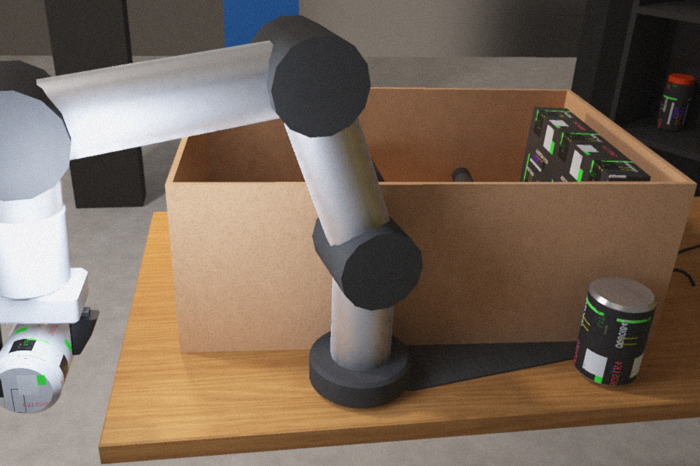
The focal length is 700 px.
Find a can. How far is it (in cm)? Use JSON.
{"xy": [614, 330], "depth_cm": 78.3}
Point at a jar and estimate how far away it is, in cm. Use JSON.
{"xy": [34, 366], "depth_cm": 61.0}
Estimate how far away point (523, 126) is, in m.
1.180
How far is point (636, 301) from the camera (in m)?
0.781
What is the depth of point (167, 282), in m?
0.996
